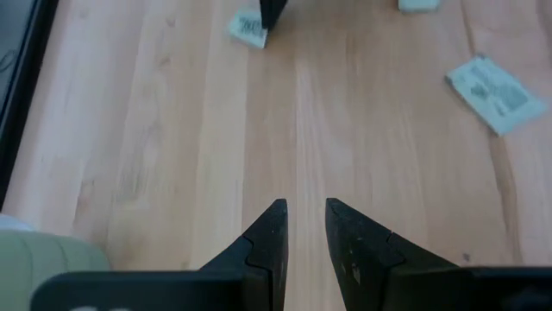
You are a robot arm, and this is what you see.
### what's the real distance the spot at pixel (x=102, y=54) to the spot at pixel (x=385, y=138)
In inches, please. A rough figure will do. Answer in JSON.
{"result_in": 14}

### Of the spot at pixel (x=366, y=267) and the spot at pixel (x=236, y=68), which has the smaller depth? Answer in JSON.
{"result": "spot at pixel (x=366, y=267)"}

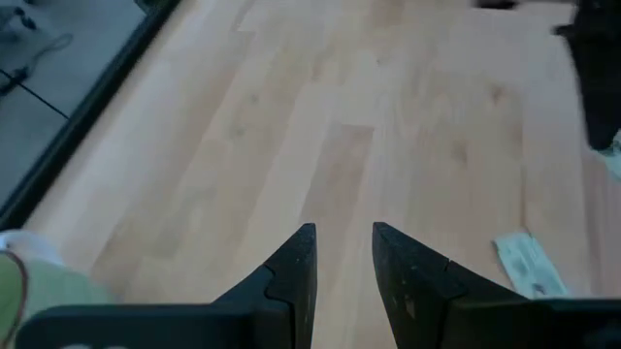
### what's the real distance the spot at pixel (x=331, y=192) to the spot at pixel (x=444, y=233)
In inches, please. A rough figure will do. Answer in JSON.
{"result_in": 4}

### Of the spot at pixel (x=163, y=144) and the spot at pixel (x=197, y=274), which has the smaller depth? Answer in JSON.
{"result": "spot at pixel (x=197, y=274)"}

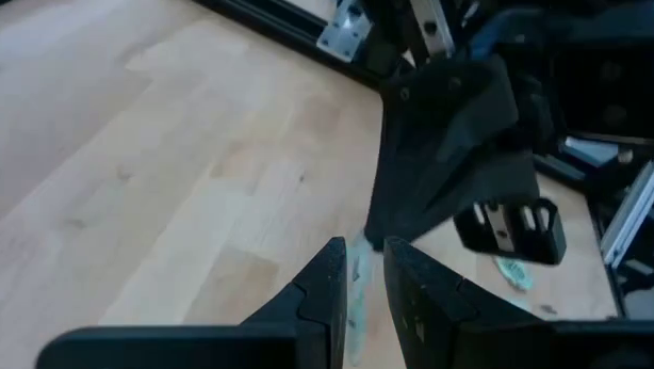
### what's the real distance the spot at pixel (x=292, y=174) to the spot at pixel (x=43, y=252)
In inches, please. A rough figure will do. Answer in JSON.
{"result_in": 8}

### Of the spot at pixel (x=43, y=252) and the spot at pixel (x=640, y=272), which has the smaller depth? Answer in JSON.
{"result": "spot at pixel (x=43, y=252)"}

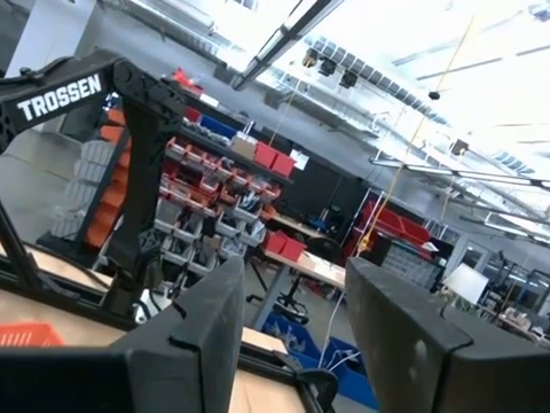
### what's the real distance the spot at pixel (x=157, y=256) to the spot at pixel (x=202, y=230)
In inches, please. A rough figure will do. Answer in JSON.
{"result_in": 65}

### Of the spot at pixel (x=157, y=256) and the spot at pixel (x=427, y=29), which has the smaller depth? Answer in JSON.
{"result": "spot at pixel (x=157, y=256)"}

